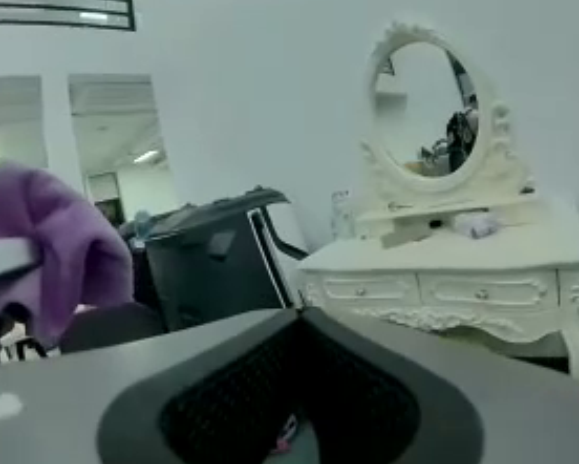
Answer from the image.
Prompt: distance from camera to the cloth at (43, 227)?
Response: 22.5 centimeters

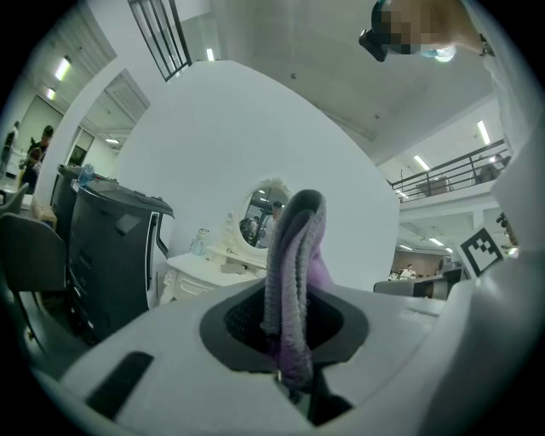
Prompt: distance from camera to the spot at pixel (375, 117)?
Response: 294.3 centimeters

